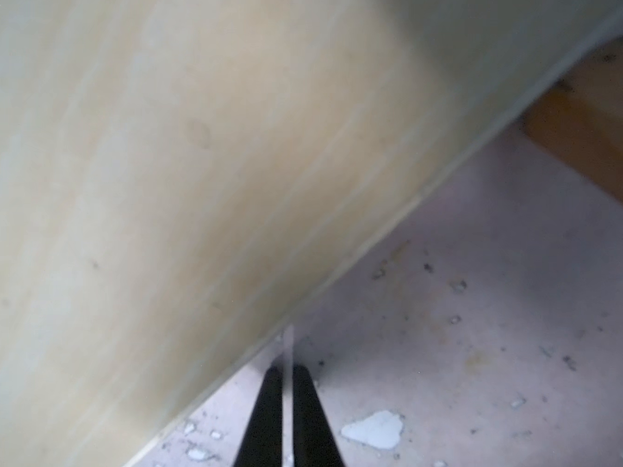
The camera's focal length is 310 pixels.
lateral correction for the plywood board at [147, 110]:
left
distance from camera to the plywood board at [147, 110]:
5 centimetres
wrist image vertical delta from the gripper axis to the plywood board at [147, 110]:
8 centimetres up
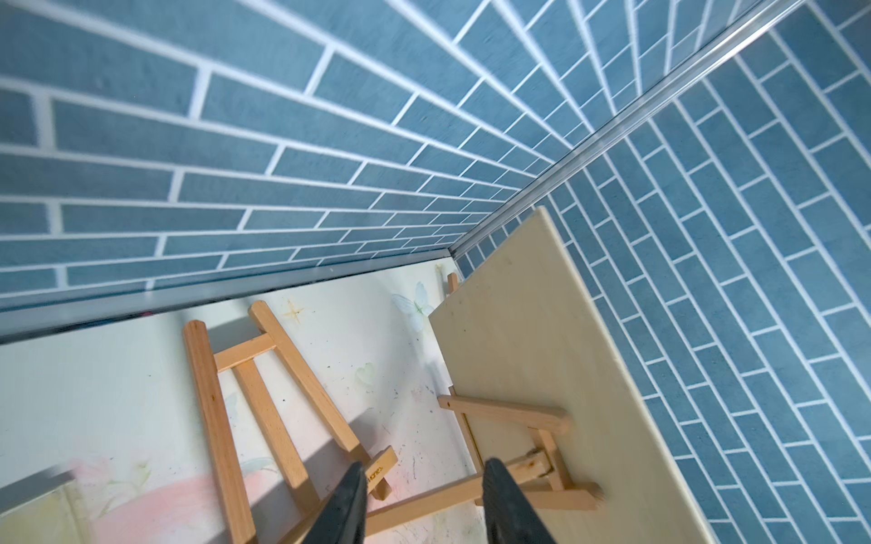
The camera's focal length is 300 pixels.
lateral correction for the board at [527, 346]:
right
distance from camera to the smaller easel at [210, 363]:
31 centimetres
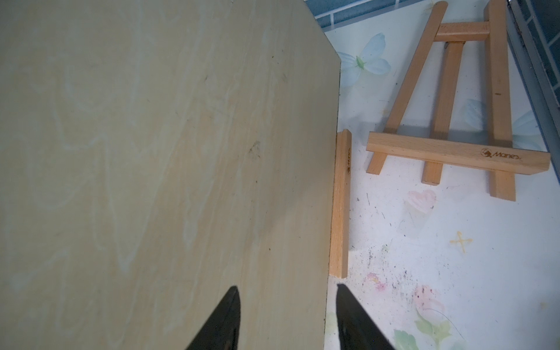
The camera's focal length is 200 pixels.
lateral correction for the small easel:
right
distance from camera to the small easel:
23 centimetres
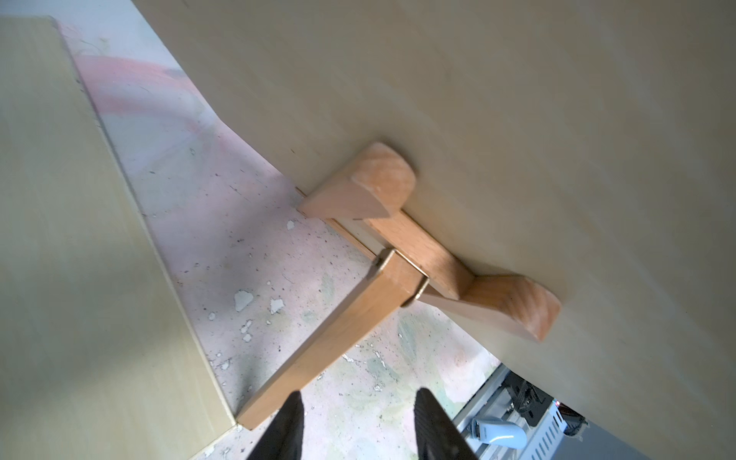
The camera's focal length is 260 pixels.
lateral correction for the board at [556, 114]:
right
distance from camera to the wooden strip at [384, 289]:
12 centimetres
